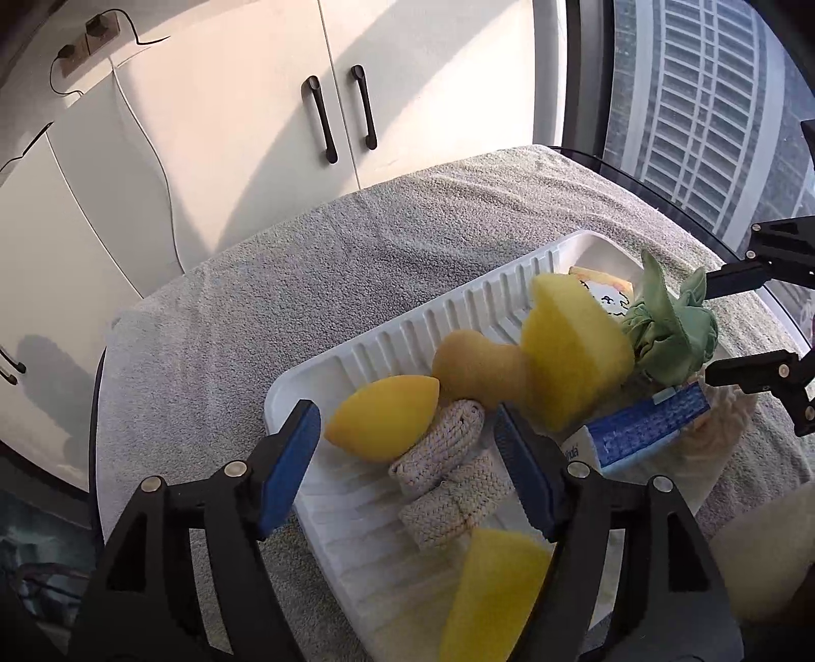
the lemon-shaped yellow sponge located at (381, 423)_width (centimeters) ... 5
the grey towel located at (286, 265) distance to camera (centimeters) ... 28
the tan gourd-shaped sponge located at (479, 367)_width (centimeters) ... 3
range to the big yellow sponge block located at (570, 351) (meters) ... 0.13
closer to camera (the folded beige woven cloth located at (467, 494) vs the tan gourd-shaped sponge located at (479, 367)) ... folded beige woven cloth
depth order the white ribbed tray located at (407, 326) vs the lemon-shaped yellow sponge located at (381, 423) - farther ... white ribbed tray
